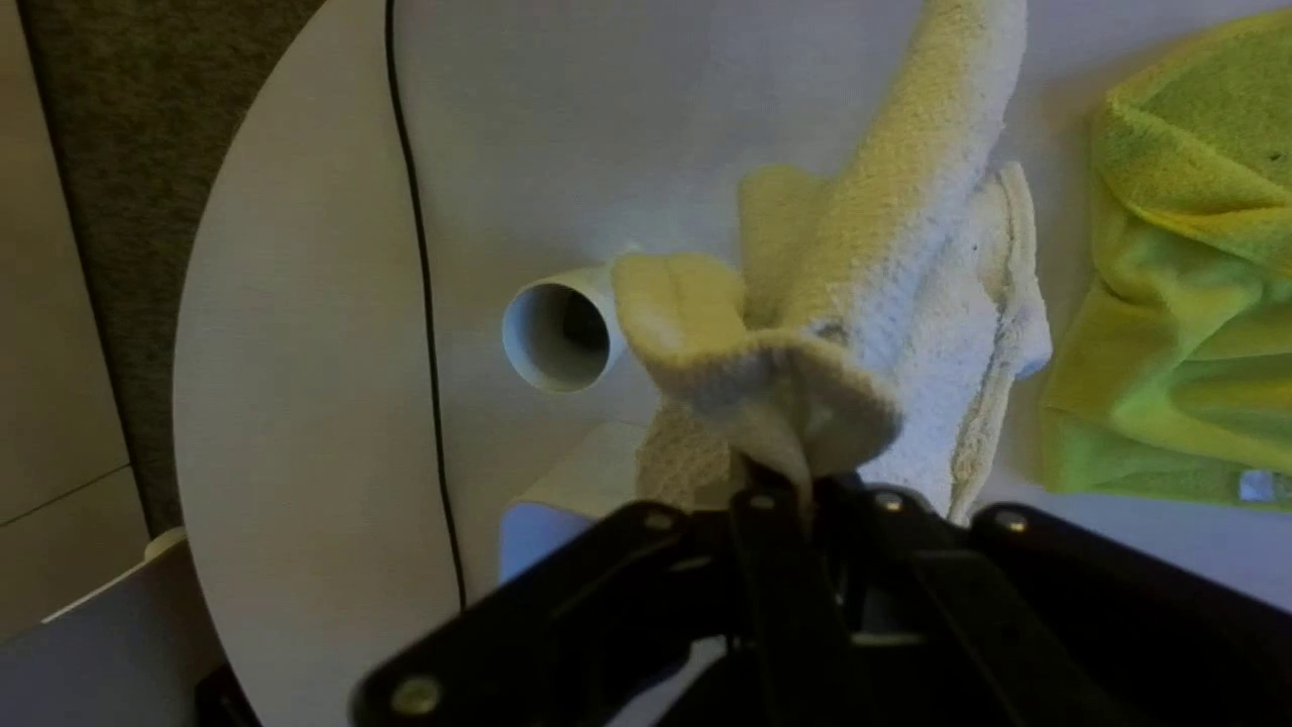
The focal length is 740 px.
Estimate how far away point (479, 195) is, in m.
0.605
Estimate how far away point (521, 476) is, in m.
0.692
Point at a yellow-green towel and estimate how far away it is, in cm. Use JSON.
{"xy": [1168, 395], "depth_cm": 47.5}
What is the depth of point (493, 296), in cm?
63.5
